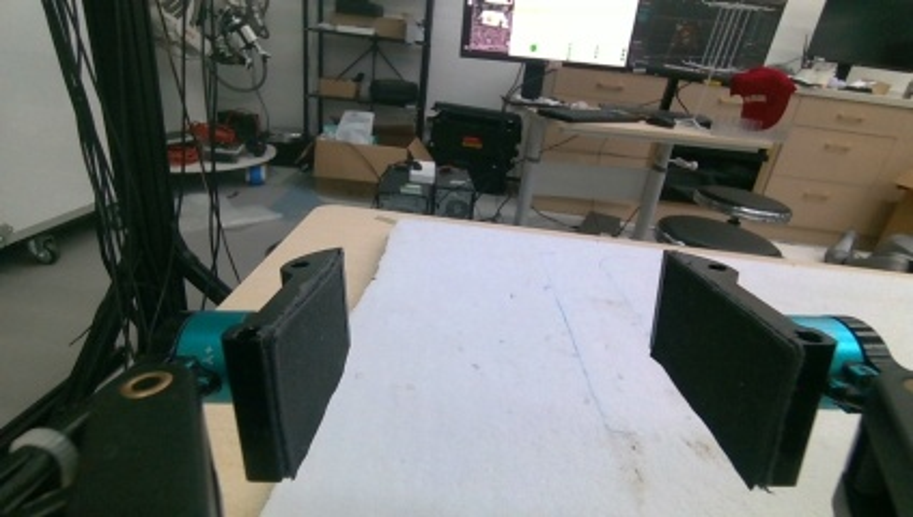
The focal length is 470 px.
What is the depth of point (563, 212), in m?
2.86
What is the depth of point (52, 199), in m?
1.64
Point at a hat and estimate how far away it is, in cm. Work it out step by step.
Location: (765, 87)
Endpoints: (731, 80), (785, 107)
Size in pixels = sqrt((785 - 731)^2 + (107 - 80)^2) = 60 px
Physical size ≈ 20.5 cm
Depth = focal length * physical size / size in pixels = 470 * 20.5 / 60 = 160.6 cm
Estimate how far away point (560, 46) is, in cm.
170.5
